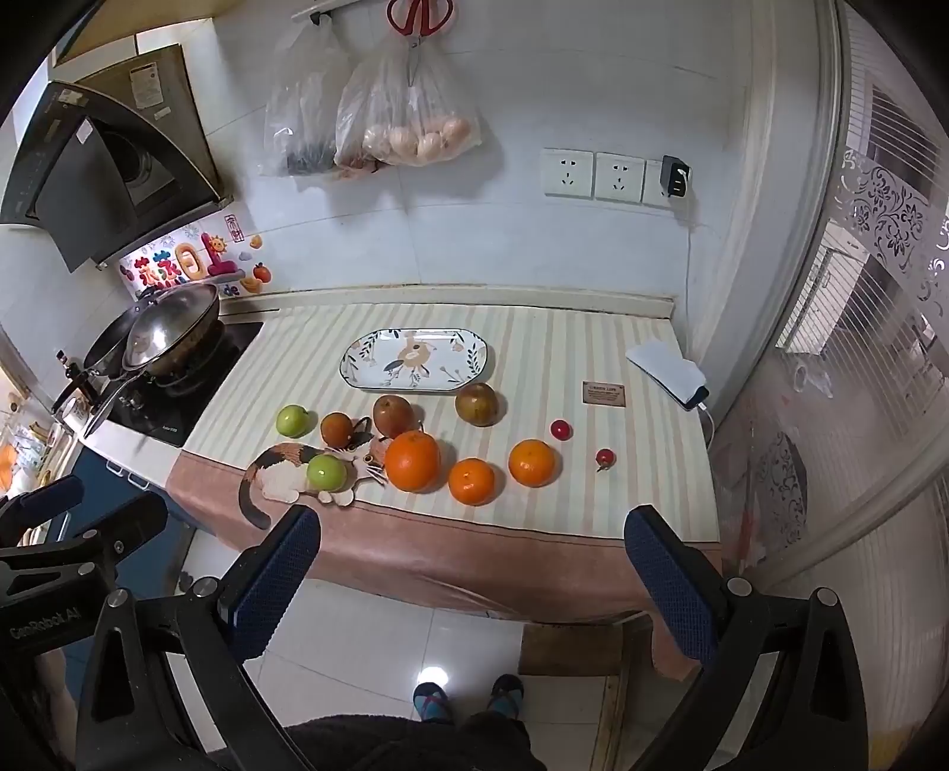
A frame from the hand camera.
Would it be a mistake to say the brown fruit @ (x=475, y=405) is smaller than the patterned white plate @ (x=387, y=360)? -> no
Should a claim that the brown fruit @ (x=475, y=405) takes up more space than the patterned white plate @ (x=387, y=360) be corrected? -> yes
